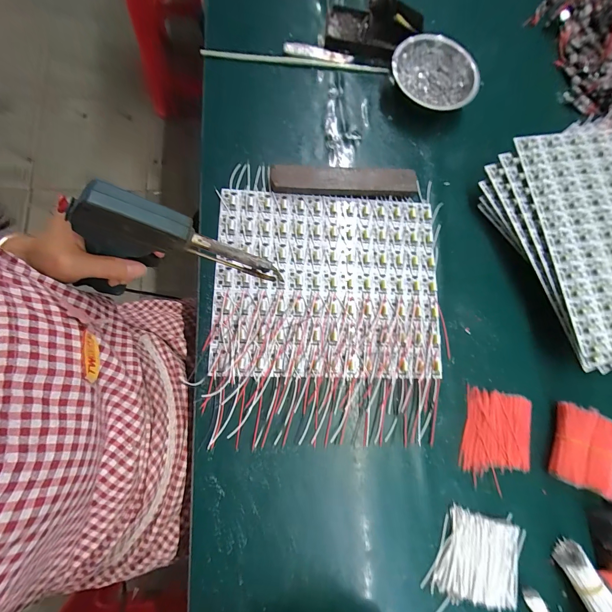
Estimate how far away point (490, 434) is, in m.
0.367
